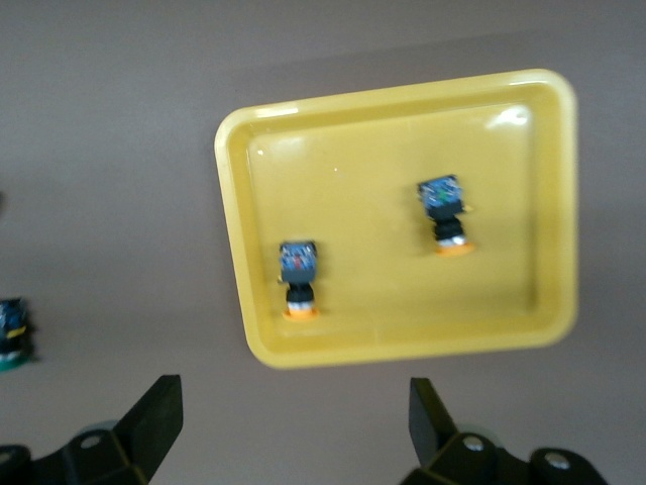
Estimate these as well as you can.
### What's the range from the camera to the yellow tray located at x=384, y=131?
approximately 38.8 centimetres

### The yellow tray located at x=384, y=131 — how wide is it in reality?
approximately 33.6 centimetres

